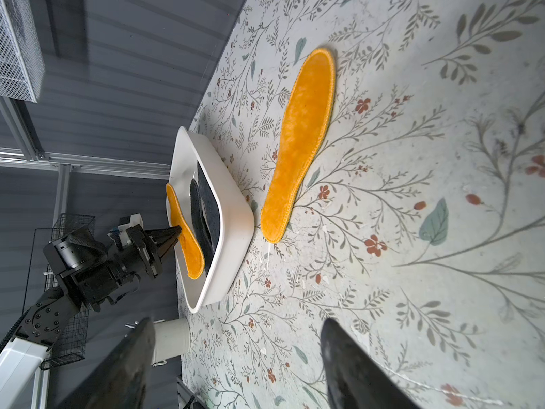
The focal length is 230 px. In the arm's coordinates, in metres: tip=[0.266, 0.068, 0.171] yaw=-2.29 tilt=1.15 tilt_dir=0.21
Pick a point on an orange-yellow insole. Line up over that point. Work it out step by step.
Orange-yellow insole: at (307, 114)
Spot straight below the gripper: (428, 286)
Error right in the picture ≈ -0.105 m
Error up in the picture ≈ 0.170 m
Picture right, in the arm's axes = (cos(yaw), sin(yaw)) = (cos(-2.29), sin(-2.29)) = (-0.659, -0.752)
Picture up, in the arm's axes = (-sin(yaw), cos(yaw)) = (0.752, -0.659)
Move = error right * picture right + error up * picture up = -0.105 * (-0.659, -0.752) + 0.170 * (0.752, -0.659) = (0.197, -0.033) m
New position = tip + move = (0.266, 0.068) + (0.197, -0.033) = (0.463, 0.035) m
Distance to move = sqrt(0.197^2 + (-0.033)^2) = 0.200 m
Already lined up (within 0.02 m)? 0.200 >= 0.02, so no
